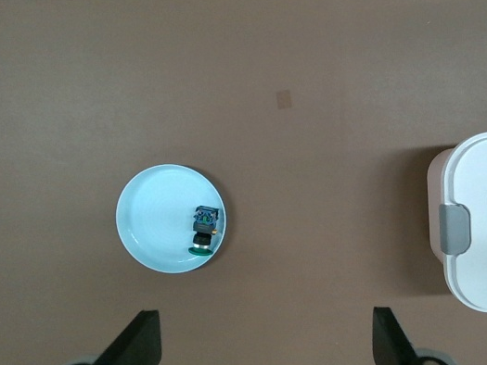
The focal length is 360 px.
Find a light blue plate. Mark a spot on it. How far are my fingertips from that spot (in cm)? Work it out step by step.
Where the fingertips would meet: at (268, 314), depth ≈ 16.4 cm
Light blue plate: at (160, 200), depth ≈ 61.1 cm
Forward = object depth - fingertip depth = 61.1 - 16.4 = 44.7 cm
Right of the fingertips ≈ -21.3 cm
Down from the fingertips ≈ -2.6 cm
Total distance = √(forward² + right² + down²) = √(44.7² + (-21.3)² + (-2.6)²) = 49.6 cm
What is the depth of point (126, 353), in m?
0.119
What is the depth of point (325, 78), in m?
0.587
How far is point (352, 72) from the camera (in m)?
0.585
